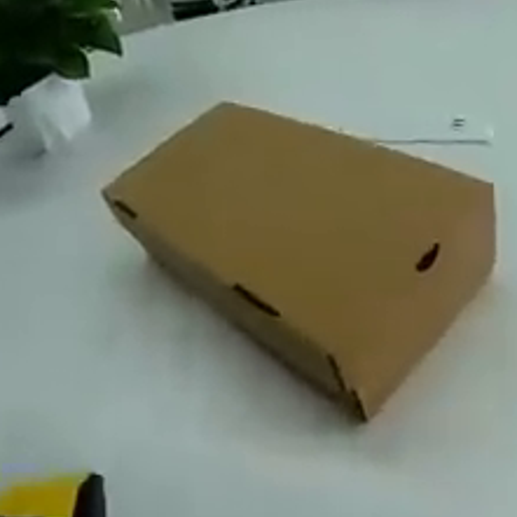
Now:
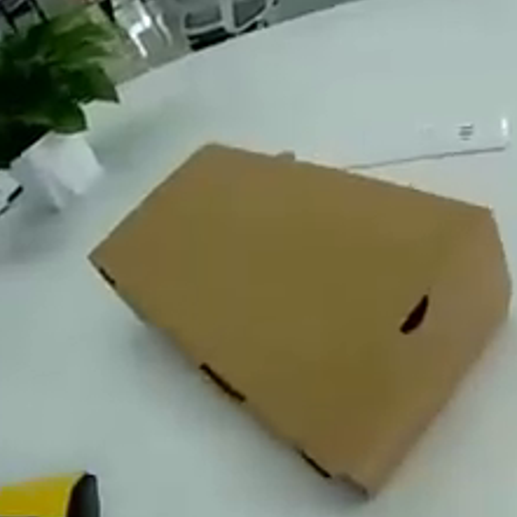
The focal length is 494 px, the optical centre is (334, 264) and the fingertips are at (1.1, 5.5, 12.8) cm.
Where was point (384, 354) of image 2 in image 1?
[400, 286]
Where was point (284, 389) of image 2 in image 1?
[309, 307]
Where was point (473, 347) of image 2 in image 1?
[462, 300]
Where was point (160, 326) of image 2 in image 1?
[181, 255]
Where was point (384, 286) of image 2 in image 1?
[399, 233]
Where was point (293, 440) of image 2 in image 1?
[309, 356]
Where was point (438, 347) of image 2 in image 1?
[438, 292]
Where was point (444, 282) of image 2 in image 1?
[452, 235]
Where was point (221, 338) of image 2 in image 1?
[251, 261]
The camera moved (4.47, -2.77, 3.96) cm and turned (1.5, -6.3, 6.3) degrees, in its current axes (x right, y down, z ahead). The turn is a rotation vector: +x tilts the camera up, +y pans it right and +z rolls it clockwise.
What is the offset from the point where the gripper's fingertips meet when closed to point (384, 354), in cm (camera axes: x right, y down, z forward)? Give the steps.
Match in image 1: (400, 286)
Lens distortion: small
Without the rotation = (400, 286) rotated by (-1.5, 6.3, -6.3) degrees = (459, 289)
Shift in x = 459 − 384 = 75 px
Pixels from centre = 459 − 334 = 125 px
Depth = (focal length × move right − pixels from centre × move ahead) / shift = (494 × 4.47 − 125 × 3.96) / 75 = (2208.18 − 495) / 75 = 1713.18 / 75 = 22.8 cm
Right of the camera = (x − centre x) × depth / focal length = (384 − 334) × 22.8 / 494 = 2.3 cm
Down from the camera = (y − centre y) × depth / focal length = (354 − 264) × 22.8 / 494 = 4.2 cm
From the fingertips = (right, down, depth) − fingertips = (2.3, 4.2, 22.8) − (1.1, 5.5, 12.8) = (1.2, -1.3, 10.0) cm
Between the fingers? no
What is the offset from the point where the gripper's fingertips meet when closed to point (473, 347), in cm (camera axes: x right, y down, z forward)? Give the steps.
Match in image 1: (462, 300)
Lens distortion: small
Without the rotation = (462, 300) rotated by (-1.5, 6.3, -6.3) degrees = (526, 297)
Shift in x = 526 − 473 = 53 px
Pixels from centre = 526 − 334 = 192 px
Depth = (focal length × move right − pixels from centre × move ahead) / shift = (494 × 4.47 − 192 × 3.96) / 53 = (2208.18 − 760.32) / 53 = 1447.86 / 53 = 27.3 cm
Right of the camera ≈ 8.0 cm
Down from the camera ≈ 4.8 cm
From the fingertips = (right, down, depth) − fingertips = (8.0, 4.8, 27.3) − (1.1, 5.5, 12.8) = (6.9, -0.7, 14.5) cm
Between the fingers? no
